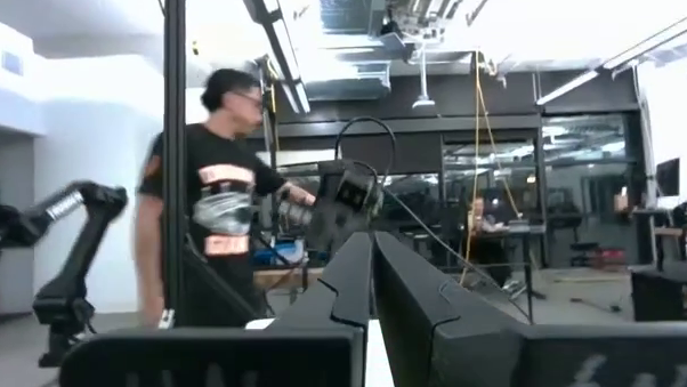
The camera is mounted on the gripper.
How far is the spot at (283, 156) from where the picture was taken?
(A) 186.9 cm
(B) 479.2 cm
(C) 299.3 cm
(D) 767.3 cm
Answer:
B
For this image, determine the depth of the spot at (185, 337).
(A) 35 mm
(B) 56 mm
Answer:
A
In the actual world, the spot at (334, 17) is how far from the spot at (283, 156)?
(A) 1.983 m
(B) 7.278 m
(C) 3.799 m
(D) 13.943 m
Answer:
A
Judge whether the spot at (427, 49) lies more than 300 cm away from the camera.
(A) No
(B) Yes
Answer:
B
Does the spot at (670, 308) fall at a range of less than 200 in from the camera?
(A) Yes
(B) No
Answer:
A
